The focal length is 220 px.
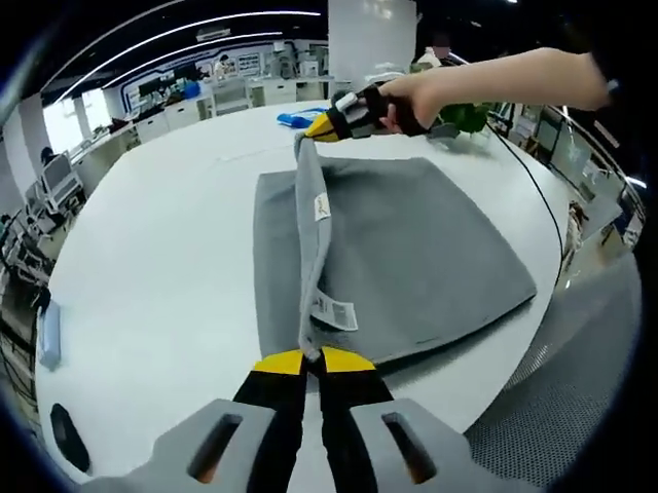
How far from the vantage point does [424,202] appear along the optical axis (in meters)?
0.318

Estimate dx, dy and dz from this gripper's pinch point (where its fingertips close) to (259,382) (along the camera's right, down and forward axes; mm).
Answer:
(-22, 3, -52)

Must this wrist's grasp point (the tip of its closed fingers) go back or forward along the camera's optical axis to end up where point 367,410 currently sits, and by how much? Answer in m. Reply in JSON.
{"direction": "back", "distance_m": 0.070}

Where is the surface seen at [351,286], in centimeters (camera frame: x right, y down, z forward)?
(3.0, 3.6, 21.3)

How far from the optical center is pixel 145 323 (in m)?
0.170

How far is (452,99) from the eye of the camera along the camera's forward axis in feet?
0.554

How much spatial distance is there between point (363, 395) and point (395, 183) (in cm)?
35.3

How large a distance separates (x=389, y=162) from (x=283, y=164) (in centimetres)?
21.5

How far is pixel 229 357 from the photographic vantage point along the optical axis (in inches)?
6.34

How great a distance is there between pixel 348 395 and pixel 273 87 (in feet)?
9.480

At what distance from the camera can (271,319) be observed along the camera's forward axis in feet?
0.615

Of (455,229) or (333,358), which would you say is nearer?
(333,358)

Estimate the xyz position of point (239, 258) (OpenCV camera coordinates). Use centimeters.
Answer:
(-9.4, 1.0, 23.7)

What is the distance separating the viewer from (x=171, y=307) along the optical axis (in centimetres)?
18.8

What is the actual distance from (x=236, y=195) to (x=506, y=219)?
0.505 meters

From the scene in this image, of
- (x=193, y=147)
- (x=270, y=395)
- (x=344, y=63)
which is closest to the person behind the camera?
(x=270, y=395)

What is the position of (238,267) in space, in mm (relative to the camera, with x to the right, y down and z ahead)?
(-92, 20, 228)

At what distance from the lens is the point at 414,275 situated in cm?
22.3

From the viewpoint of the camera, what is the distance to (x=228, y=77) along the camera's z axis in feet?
7.120

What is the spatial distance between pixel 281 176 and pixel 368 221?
178 mm

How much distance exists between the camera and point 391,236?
0.263 metres

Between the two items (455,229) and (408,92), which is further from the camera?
(455,229)

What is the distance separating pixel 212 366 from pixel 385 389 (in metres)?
0.156

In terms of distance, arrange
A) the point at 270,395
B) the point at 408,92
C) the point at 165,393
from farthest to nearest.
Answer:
1. the point at 408,92
2. the point at 165,393
3. the point at 270,395

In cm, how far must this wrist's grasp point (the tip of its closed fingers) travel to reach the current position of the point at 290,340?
6.1

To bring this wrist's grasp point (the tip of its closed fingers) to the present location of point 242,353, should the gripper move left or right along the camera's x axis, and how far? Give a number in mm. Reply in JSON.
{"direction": "left", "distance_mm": 66}

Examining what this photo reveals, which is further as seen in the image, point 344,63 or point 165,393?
point 344,63
